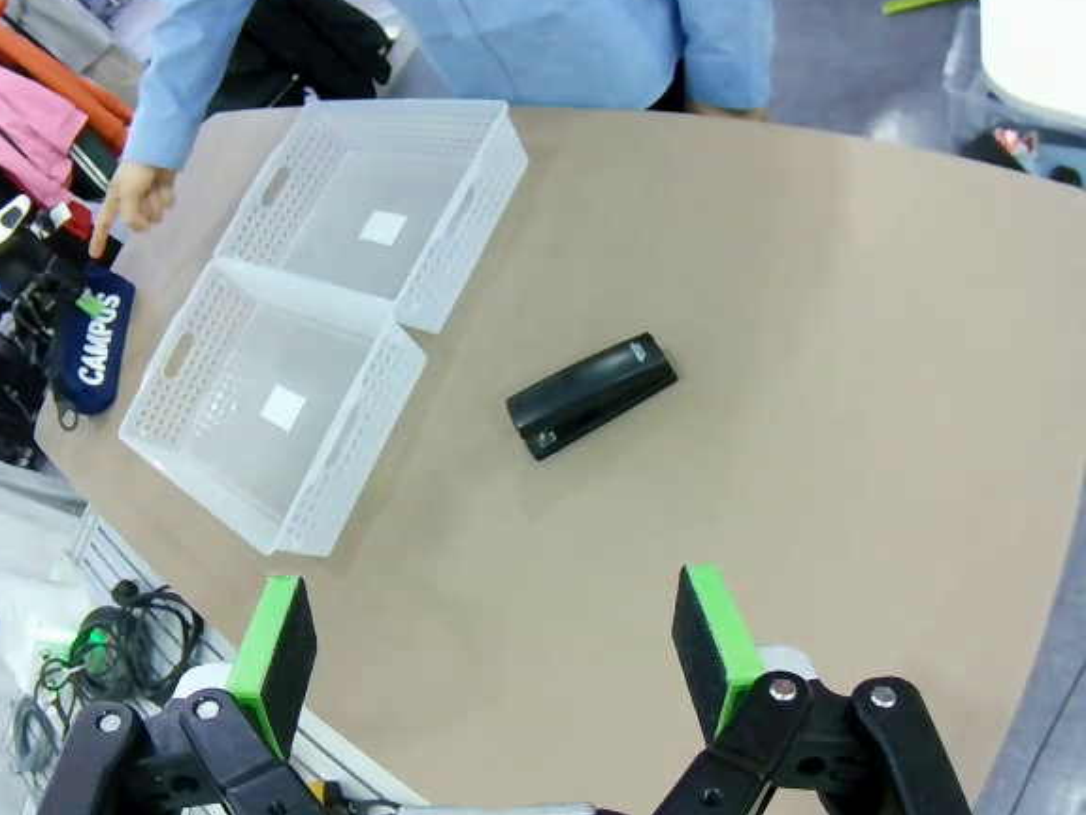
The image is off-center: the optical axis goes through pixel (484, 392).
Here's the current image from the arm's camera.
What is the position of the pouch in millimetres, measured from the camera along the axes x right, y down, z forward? (-533, -69, 819)
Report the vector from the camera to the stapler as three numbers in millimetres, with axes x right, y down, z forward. (73, 1, 456)
